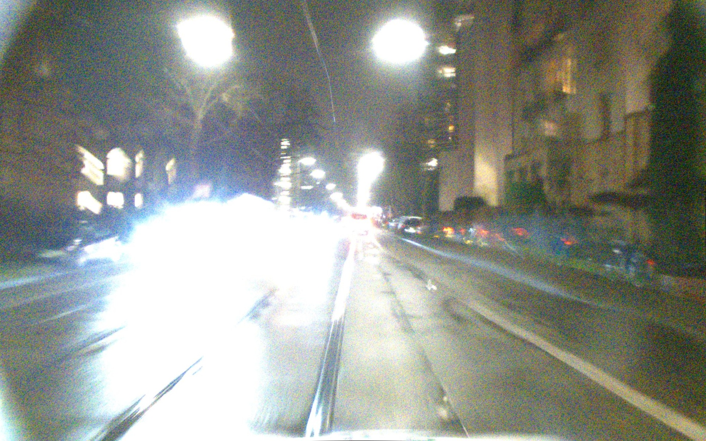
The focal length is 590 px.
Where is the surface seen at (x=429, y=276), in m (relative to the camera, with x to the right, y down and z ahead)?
(1.82, 1.45, 15.25)

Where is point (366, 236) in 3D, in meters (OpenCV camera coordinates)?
(0.72, 1.87, 57.92)

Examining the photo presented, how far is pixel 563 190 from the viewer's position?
35019 mm

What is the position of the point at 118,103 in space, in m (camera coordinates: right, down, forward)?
(-10.53, -4.75, 26.06)

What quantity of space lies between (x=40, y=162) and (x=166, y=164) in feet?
79.4

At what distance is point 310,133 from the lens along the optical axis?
60.4 meters

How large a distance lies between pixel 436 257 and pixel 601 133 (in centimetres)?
1348

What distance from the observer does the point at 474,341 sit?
7.23 m

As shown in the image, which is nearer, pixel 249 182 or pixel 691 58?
pixel 691 58

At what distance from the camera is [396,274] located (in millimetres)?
15815

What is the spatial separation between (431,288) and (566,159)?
22.2 m

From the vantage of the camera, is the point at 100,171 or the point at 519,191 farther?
the point at 100,171

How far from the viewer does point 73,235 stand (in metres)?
18.7

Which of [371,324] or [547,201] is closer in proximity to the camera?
[371,324]

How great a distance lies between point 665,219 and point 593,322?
555 centimetres

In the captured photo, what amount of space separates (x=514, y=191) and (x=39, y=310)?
22973 millimetres

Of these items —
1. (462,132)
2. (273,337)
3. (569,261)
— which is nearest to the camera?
(273,337)

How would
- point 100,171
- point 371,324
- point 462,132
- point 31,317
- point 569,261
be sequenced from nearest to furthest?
point 371,324 < point 31,317 < point 569,261 < point 100,171 < point 462,132

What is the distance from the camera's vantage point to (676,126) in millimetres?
12855

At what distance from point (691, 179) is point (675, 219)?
34.4 inches

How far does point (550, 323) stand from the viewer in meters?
8.47

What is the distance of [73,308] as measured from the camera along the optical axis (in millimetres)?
10182

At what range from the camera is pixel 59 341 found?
286 inches
